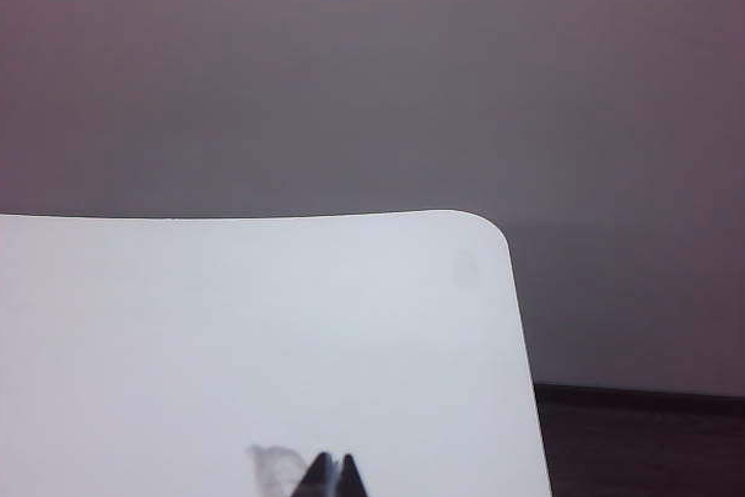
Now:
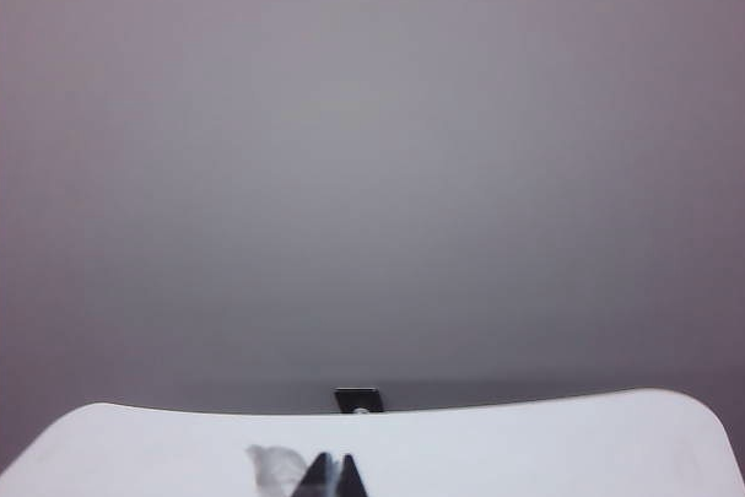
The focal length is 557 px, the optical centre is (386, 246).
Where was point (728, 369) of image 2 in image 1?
[521, 222]
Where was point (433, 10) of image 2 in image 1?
out of view
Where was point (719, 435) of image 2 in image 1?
[500, 246]
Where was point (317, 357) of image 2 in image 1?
[105, 183]
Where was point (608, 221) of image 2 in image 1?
[436, 55]
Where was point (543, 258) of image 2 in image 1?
[367, 90]
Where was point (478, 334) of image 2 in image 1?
[292, 170]
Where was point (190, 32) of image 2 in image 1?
out of view
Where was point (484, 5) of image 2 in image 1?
out of view
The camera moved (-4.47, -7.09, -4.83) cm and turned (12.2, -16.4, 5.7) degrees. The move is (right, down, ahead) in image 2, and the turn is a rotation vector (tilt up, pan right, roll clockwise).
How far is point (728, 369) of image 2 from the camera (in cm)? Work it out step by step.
Same point in image 1: (521, 222)
Lens distortion: small
With the camera's turn undone = (521, 222) rotated by (-12.2, 16.4, -5.7) degrees = (714, 323)
Shift in y = 323 - 369 = -46 px
Pixels from centre = 323 - 246 = 77 px
Depth = (focal length * move down - pixels from centre * move ahead) / shift = (557 * (-7.09) - 77 * (-4.83)) / (-46) = (-3949.13 - (-371.91)) / (-46) = -3577.22 / (-46) = 77.8 cm
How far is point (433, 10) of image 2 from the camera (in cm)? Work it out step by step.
Same point in image 1: out of view, so can't triangulate
Estimated depth: about 66.6 cm
